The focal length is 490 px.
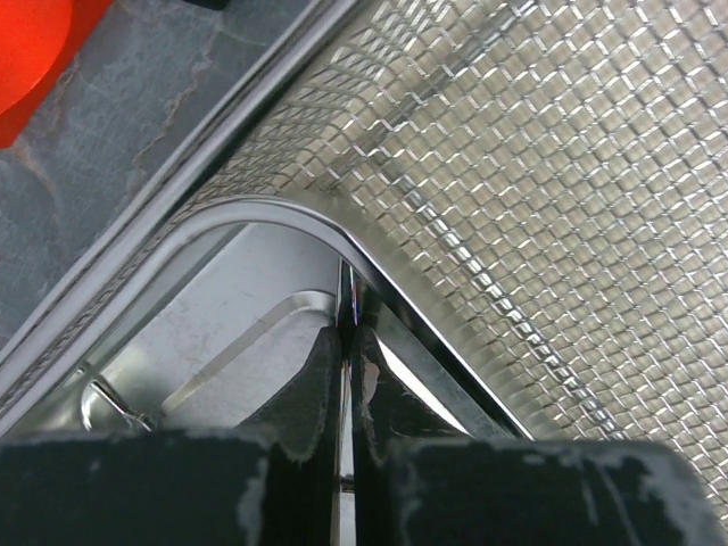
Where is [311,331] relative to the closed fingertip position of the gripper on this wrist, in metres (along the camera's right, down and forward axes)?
(-0.013, 0.000, 0.011)

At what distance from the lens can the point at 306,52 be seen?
0.232ft

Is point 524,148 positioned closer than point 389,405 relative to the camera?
No

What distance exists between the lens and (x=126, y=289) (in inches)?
4.27

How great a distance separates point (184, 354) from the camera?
17.2 centimetres

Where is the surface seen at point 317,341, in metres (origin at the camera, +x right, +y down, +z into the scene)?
(-0.012, 0.018, 0.126)

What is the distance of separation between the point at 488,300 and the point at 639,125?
6.1 cm

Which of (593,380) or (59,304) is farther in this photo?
(593,380)

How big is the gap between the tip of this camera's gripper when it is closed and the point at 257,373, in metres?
0.042

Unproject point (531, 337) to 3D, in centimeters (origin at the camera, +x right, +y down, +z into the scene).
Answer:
(5.1, 2.0, 15.1)

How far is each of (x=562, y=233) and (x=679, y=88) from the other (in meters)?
0.044

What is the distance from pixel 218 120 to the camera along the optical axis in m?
0.076

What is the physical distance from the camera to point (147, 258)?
0.100m

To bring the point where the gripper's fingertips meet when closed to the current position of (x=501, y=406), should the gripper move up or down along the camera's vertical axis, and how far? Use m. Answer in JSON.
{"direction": "down", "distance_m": 0.022}

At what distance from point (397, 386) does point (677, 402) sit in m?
0.107

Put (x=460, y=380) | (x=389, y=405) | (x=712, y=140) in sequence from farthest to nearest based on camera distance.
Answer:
1. (x=460, y=380)
2. (x=712, y=140)
3. (x=389, y=405)

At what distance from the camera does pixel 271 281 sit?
156mm

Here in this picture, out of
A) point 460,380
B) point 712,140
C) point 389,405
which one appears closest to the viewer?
point 389,405

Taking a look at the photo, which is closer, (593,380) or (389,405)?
(389,405)

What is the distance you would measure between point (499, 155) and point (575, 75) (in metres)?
0.026

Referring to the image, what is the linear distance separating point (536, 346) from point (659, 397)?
0.041 m

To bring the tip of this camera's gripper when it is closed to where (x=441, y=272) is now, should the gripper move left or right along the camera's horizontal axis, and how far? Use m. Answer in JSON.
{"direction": "right", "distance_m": 0.028}

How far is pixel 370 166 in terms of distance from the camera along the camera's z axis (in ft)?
0.459

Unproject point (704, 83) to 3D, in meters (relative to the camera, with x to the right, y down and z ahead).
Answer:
(0.082, -0.046, 0.120)

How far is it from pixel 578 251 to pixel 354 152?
2.72 inches

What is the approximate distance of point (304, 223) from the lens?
0.108m

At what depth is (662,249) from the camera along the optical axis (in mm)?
136
